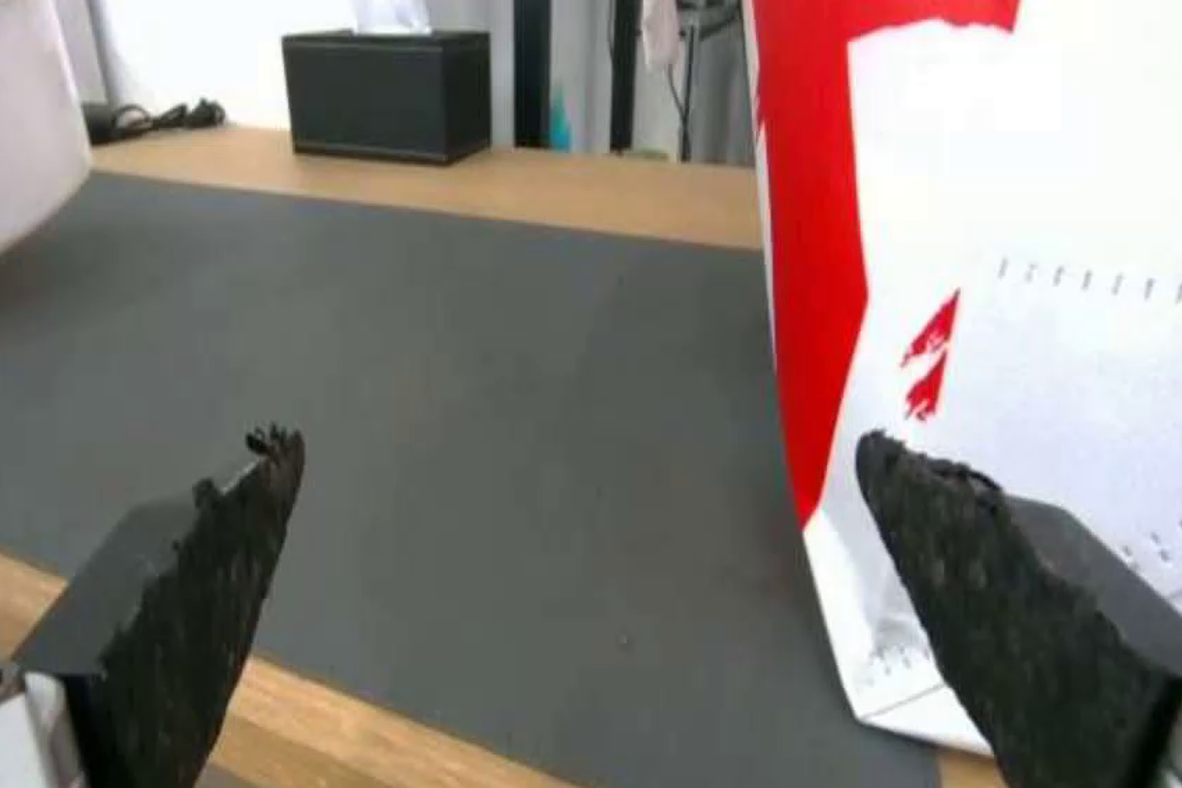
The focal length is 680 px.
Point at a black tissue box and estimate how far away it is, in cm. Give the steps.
Position in the image: (371, 96)
Edges: (288, 96), (490, 98)
Size in pixels = √((490 - 288)² + (98 - 96)²) = 202 px
Actual size ≈ 22.9 cm
Depth = focal length × actual size / size in pixels = 680 × 22.9 / 202 = 77.1 cm
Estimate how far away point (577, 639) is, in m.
0.225
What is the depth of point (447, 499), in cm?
28.3
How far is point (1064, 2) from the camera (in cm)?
14.0
